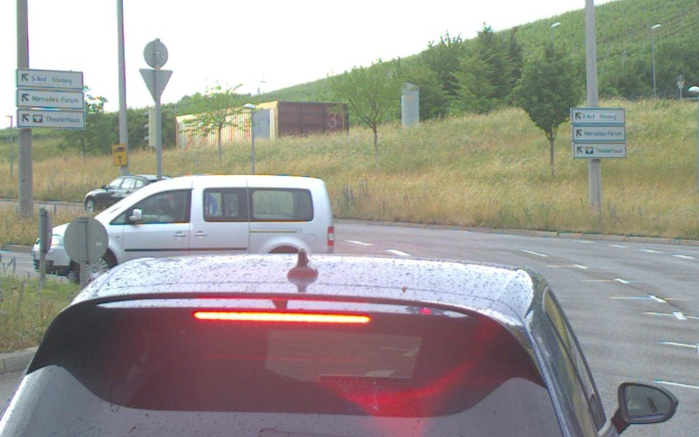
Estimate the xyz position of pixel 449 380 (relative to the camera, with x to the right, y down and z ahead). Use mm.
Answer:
(221, 356, 4948)

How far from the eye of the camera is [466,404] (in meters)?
4.87

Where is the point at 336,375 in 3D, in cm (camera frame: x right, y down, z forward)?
(-3, 34, 492)

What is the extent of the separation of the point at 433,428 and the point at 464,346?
264 millimetres

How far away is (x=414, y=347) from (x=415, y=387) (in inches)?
4.6

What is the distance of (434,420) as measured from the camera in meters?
4.82

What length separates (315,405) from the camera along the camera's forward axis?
4864mm

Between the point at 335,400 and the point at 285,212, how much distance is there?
1205 inches

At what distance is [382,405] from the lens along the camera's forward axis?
492 cm

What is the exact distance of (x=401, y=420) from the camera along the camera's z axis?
15.8ft

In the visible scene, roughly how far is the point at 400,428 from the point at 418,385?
111 mm

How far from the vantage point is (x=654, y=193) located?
7746cm

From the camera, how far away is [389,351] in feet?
16.3

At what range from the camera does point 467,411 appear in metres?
4.85

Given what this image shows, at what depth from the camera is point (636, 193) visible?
229ft

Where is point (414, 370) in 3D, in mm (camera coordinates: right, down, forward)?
(144, 334, 4941)
